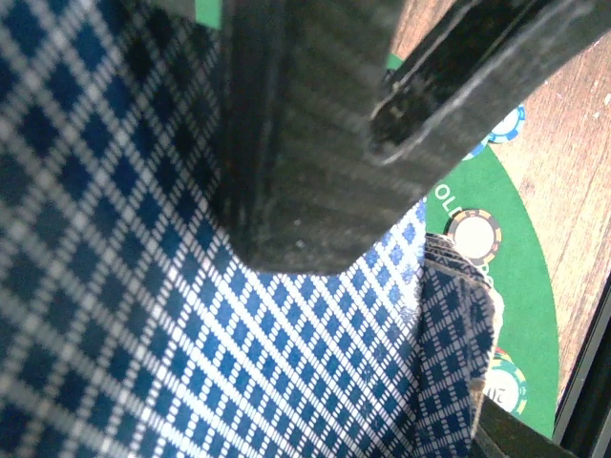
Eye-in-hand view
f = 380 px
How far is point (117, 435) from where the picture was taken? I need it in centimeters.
About 3.7 centimeters
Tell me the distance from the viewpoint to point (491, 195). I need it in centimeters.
About 26.4 centimeters
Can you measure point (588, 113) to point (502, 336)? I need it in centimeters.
About 17.8 centimeters
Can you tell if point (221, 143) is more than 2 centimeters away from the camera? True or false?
True
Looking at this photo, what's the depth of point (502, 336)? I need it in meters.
About 0.264 meters
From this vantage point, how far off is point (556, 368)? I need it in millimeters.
About 268 millimeters
